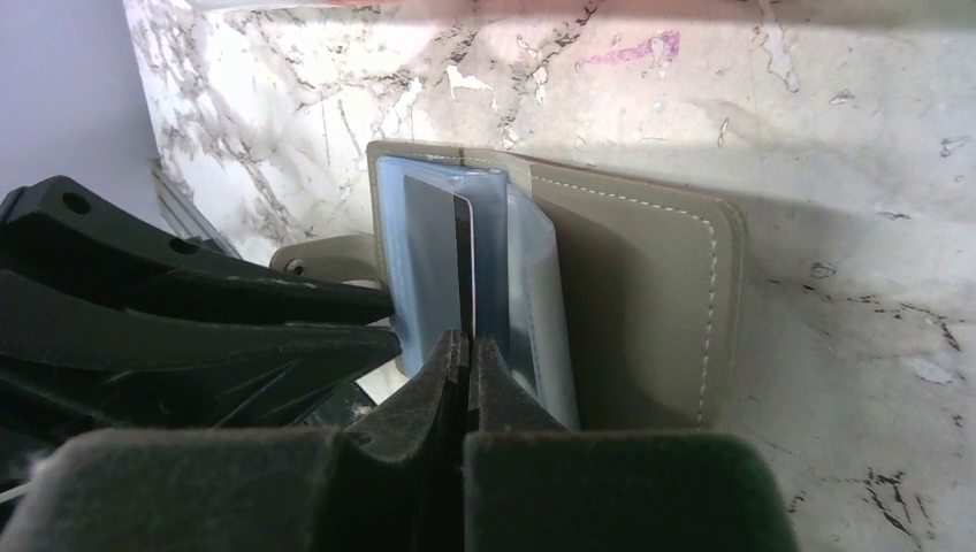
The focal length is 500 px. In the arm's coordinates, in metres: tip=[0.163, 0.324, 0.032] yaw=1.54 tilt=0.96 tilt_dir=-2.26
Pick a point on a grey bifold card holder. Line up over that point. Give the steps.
Grey bifold card holder: pixel (648, 236)
Going straight down, the gripper lands at: (520, 323)
Offset right in the picture ≈ 0.046 m
Offset up in the picture ≈ 0.038 m
Picture right, in the arm's axes = (cos(yaw), sin(yaw)) = (cos(1.54), sin(1.54)) = (0.031, 1.000)
Picture up, in the arm's axes = (-sin(yaw), cos(yaw)) = (-1.000, 0.031)
Move = offset right · picture right + offset up · picture up = 0.046 · (0.031, 1.000) + 0.038 · (-1.000, 0.031) = (-0.037, 0.047) m
New position = tip + move = (0.163, 0.324) + (-0.037, 0.047) = (0.126, 0.371) m
Distance to move = √((-0.037)² + 0.047²) = 0.060 m
Lined up to begin with (within 0.02 m)? 0.060 ≥ 0.02, so no
